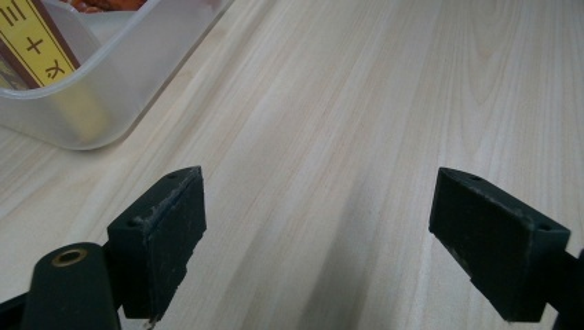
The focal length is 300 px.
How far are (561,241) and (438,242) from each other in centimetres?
8.2

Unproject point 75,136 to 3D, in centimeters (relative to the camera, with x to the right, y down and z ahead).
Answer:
(-9.7, -1.3, 13.2)

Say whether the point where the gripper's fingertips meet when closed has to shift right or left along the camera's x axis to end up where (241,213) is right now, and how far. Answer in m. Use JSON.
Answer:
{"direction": "left", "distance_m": 0.033}

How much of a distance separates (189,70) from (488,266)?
0.17 m

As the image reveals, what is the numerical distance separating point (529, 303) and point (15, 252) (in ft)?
0.59

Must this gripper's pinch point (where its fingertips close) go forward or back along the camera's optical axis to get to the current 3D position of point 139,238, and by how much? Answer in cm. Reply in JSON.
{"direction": "back", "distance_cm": 5.2}

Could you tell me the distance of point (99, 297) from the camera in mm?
50

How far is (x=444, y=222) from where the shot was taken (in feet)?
0.29

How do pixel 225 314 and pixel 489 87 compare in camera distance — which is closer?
pixel 225 314

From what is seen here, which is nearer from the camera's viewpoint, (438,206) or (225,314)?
(438,206)

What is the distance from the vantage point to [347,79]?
0.606 feet

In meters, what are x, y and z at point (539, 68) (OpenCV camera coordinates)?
(0.166, -0.066, 0.199)

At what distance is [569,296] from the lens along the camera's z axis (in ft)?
0.20

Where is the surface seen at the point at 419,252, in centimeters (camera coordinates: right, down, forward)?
(5.8, 4.0, 13.7)

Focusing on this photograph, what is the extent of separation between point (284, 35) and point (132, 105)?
0.353 ft

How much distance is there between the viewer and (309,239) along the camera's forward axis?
13.7 cm

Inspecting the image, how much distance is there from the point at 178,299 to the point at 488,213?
4.54 inches

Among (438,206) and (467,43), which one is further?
(467,43)

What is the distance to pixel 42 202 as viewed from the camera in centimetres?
13.7

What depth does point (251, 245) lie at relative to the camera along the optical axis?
0.13 meters

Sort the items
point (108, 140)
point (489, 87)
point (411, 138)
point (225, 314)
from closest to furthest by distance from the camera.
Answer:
point (225, 314)
point (108, 140)
point (411, 138)
point (489, 87)

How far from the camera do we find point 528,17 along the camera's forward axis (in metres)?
0.23

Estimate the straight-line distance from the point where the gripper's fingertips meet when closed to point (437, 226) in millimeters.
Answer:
43

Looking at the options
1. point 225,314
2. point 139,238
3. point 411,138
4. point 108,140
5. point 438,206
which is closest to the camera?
point 139,238

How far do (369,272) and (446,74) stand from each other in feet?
0.46

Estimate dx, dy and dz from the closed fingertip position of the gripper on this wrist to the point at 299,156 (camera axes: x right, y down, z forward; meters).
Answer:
(-0.006, -0.012, 0.043)

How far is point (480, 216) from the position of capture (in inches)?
2.93
